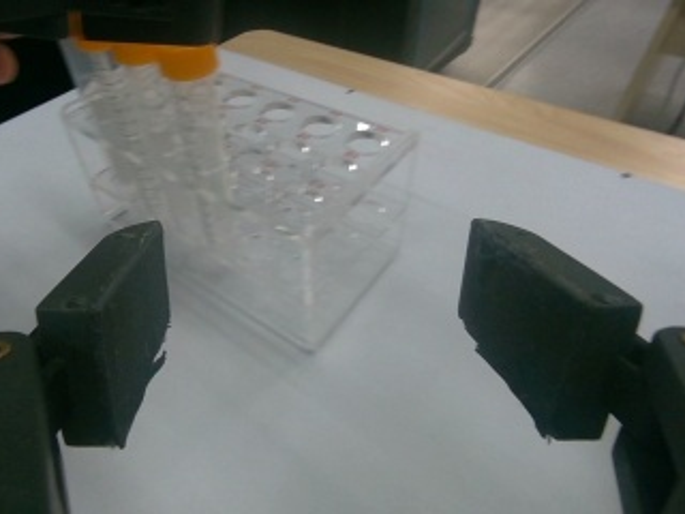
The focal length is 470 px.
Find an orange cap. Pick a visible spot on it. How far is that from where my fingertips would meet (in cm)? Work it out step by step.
Where the fingertips would meet: pixel (319, 284), depth ≈ 11.2 cm
Orange cap: pixel (189, 63), depth ≈ 15.4 cm
Ahead = object depth - fingertip depth = 15.4 - 11.2 = 4.2 cm
Right of the fingertips ≈ -4.0 cm
Down from the fingertips ≈ -7.1 cm
Total distance = √(ahead² + right² + down²) = √(4.2² + (-4.0)² + (-7.1)²) = 9.2 cm
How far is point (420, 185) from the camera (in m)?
0.287
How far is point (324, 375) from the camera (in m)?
0.201
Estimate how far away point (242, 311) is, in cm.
22.8
